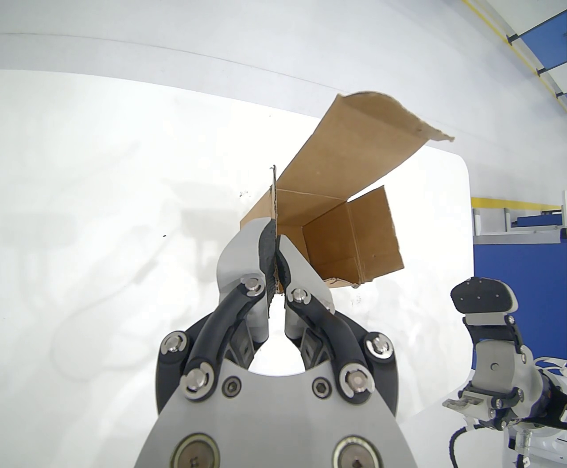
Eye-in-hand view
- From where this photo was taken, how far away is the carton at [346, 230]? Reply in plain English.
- From the lens, the carton at [346, 230] is about 19.6 cm away.
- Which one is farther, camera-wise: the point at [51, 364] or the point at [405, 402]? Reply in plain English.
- Between the point at [51, 364] and the point at [405, 402], the greater distance from the camera belongs to the point at [405, 402].
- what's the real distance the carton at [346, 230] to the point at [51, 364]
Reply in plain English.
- Measured point to point, the carton at [346, 230] and the point at [51, 364] are 34.1 cm apart.
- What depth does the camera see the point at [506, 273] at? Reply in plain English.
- From the lens, the point at [506, 273] is about 82.4 cm away.
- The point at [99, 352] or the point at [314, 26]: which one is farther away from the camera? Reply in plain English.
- Of the two, the point at [99, 352] and the point at [314, 26], the farther is the point at [314, 26].
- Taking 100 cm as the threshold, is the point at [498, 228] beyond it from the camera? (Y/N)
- Y
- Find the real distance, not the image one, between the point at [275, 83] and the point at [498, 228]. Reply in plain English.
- From the point at [275, 83] to the point at [498, 228] it is 255.8 cm.
